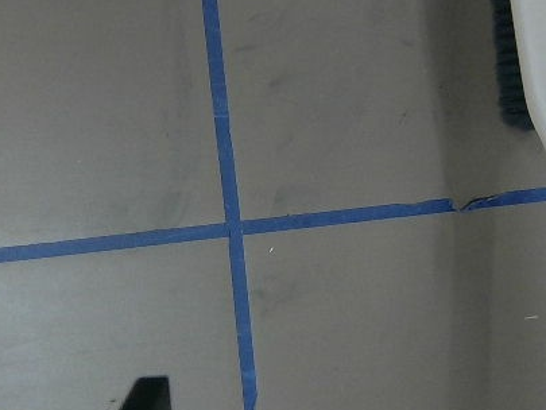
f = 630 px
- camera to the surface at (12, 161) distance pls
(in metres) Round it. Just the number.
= 0.41
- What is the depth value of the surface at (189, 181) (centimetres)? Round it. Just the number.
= 42
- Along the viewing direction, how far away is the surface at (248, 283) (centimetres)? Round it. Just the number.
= 43
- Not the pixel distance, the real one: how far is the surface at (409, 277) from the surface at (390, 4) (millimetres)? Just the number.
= 187
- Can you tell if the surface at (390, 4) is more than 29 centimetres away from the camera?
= Yes
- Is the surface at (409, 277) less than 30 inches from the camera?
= Yes
